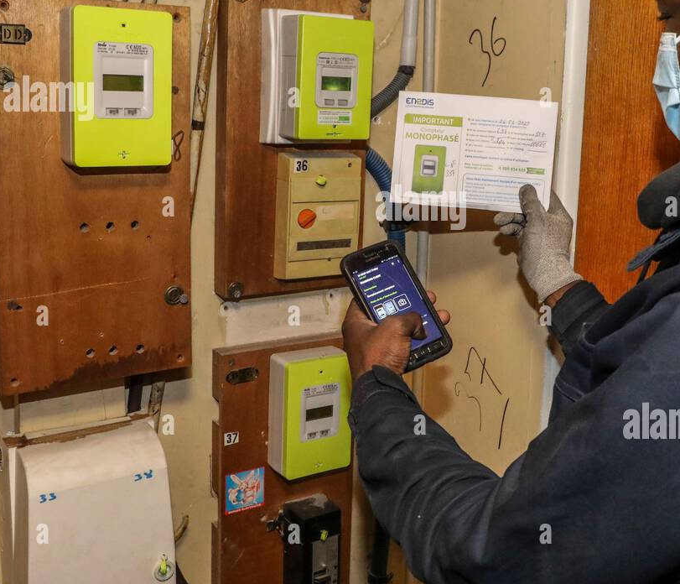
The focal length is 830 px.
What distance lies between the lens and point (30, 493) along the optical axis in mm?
1515

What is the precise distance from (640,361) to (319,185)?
3.51 feet

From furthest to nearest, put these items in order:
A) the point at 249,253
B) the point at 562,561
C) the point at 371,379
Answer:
the point at 249,253, the point at 371,379, the point at 562,561

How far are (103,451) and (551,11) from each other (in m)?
1.21

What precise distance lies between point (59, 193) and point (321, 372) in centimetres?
64

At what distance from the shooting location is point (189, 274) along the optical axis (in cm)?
167

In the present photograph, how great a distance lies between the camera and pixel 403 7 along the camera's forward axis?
188 cm

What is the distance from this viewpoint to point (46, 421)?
1.67 metres

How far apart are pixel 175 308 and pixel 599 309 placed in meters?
0.81

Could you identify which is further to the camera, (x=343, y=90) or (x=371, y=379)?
(x=343, y=90)

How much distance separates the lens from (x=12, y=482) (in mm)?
1589

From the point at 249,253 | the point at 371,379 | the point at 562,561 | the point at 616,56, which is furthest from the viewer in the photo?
the point at 249,253

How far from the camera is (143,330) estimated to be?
1.63 metres

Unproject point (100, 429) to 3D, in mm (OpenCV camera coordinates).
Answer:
(-460, 263, 1678)

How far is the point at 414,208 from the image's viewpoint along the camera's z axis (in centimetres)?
190

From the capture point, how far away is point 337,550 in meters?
1.95

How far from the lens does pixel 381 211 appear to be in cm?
196

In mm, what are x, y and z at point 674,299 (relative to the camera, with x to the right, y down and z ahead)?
(319, 7, 766)

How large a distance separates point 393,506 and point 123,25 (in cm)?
94

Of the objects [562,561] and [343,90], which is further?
[343,90]

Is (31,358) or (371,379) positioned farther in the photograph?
(31,358)

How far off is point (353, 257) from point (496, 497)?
65 centimetres

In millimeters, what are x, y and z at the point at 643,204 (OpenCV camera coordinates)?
(357, -103, 943)
